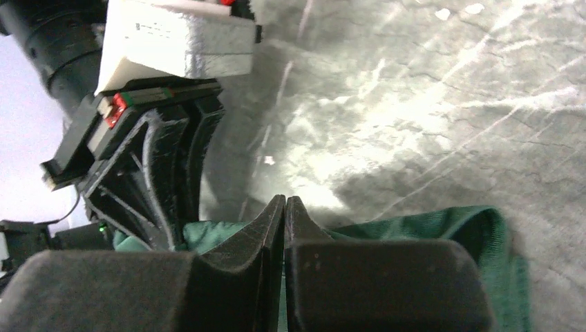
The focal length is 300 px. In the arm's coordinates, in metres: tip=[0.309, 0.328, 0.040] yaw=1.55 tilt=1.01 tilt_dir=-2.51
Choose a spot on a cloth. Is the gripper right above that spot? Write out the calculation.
Cloth: pixel (470, 225)
Spot straight below the gripper: (321, 193)
Gap right in the picture ~ 0.075 m
Gap up in the picture ~ 0.000 m
Picture right, in the arm's axes = (cos(yaw), sin(yaw)) = (cos(1.55), sin(1.55)) = (0.021, 1.000)
Picture up, in the arm's axes = (-sin(yaw), cos(yaw)) = (-1.000, 0.021)
Move = gap right * picture right + gap up * picture up = 0.075 * (0.021, 1.000) + 0.000 * (-1.000, 0.021) = (0.002, 0.075) m
New position = tip + move = (0.309, 0.328) + (0.002, 0.075) = (0.311, 0.403) m
Distance to move = sqrt(0.002**2 + 0.075**2) = 0.075 m
Lined up (within 0.02 m)? 0.075 >= 0.02, so no
